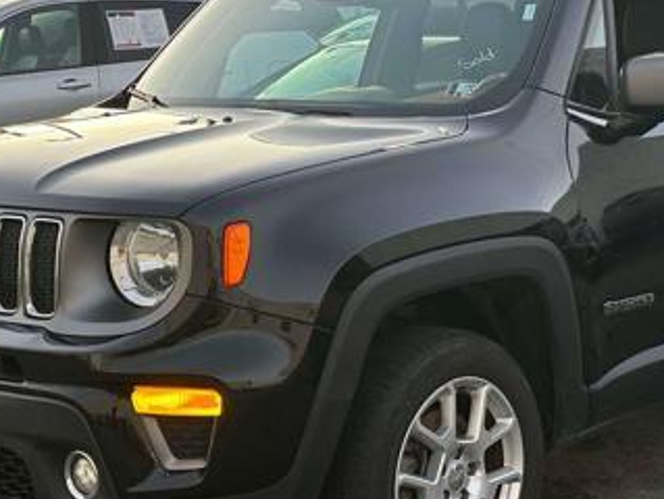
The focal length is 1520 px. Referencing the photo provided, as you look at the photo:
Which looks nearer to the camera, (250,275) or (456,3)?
(250,275)

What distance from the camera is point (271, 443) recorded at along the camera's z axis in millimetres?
3530

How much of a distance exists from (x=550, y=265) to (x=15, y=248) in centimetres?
140

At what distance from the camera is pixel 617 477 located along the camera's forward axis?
204 inches

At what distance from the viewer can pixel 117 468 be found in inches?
138

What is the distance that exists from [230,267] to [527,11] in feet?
4.73

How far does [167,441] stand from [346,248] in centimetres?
62

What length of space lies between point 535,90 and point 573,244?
0.45 metres

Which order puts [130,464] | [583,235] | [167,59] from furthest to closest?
[167,59]
[583,235]
[130,464]

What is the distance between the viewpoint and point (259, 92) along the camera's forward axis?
478cm

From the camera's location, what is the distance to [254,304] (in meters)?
3.51

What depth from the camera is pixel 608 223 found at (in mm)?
4284

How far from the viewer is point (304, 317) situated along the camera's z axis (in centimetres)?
355

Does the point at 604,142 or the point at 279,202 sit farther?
the point at 604,142

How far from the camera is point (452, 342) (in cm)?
389

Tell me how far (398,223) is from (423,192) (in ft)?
0.46

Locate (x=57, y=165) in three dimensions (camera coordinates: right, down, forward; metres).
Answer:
(-0.69, -0.21, 3.86)

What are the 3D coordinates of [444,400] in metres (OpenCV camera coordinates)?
(0.29, 0.39, 3.89)

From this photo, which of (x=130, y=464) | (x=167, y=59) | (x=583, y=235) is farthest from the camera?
(x=167, y=59)

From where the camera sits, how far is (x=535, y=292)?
4.11m

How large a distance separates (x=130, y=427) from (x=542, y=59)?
1.64 metres

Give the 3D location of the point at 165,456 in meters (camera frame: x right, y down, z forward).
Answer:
(-0.38, 0.48, 3.53)
